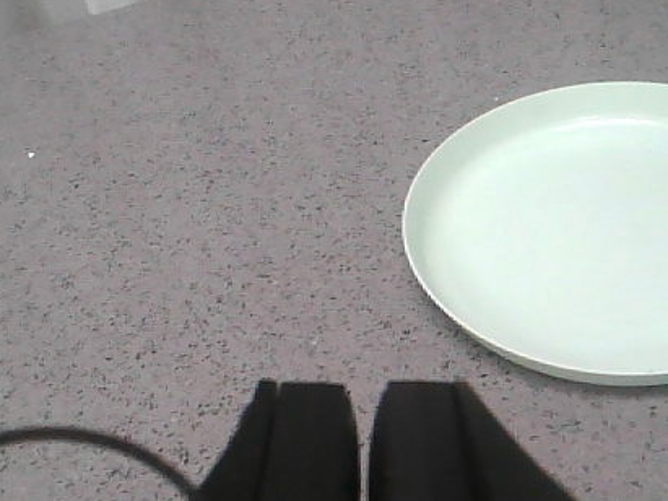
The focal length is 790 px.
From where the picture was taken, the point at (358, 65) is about 20 in away.
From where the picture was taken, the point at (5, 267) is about 17 in away.
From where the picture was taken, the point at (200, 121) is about 19 in away.
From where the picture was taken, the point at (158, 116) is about 20 in away.
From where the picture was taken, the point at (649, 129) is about 16 in away.
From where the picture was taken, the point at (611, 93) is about 16 in away.
